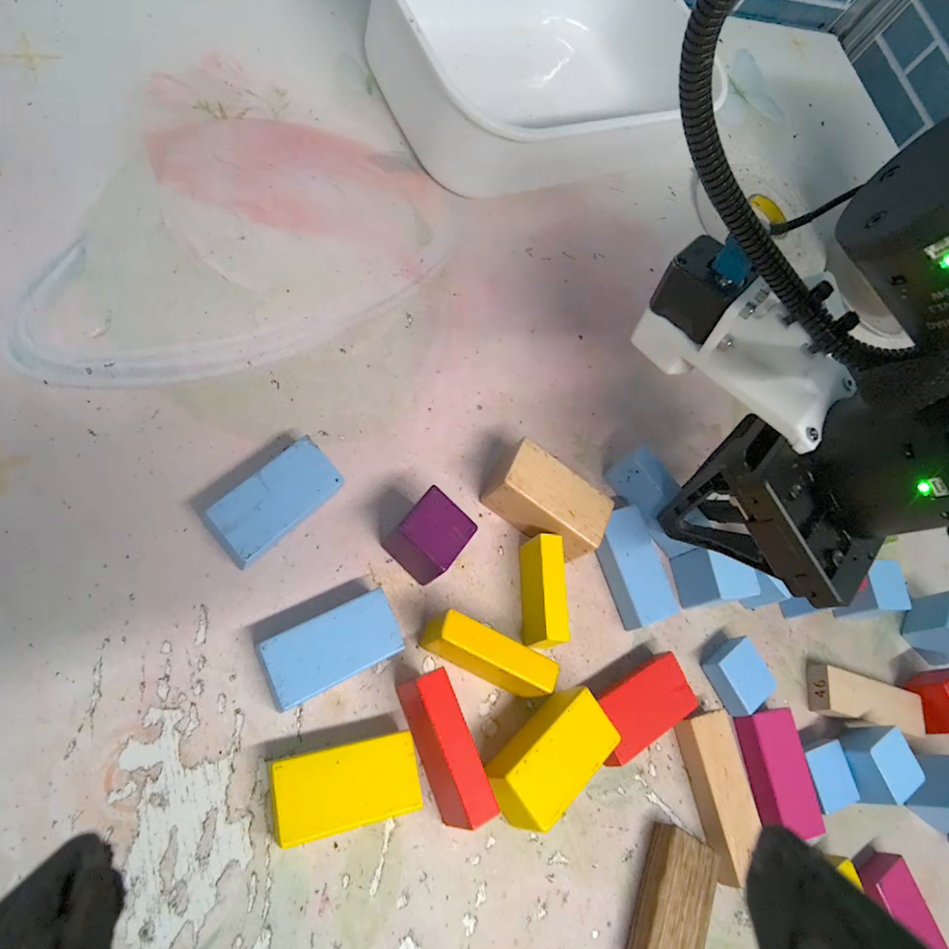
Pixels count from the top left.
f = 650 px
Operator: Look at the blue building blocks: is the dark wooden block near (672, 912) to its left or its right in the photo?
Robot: Right
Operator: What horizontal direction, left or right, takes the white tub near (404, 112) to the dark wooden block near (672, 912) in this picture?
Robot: Right
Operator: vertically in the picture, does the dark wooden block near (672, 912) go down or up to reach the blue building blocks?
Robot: Up
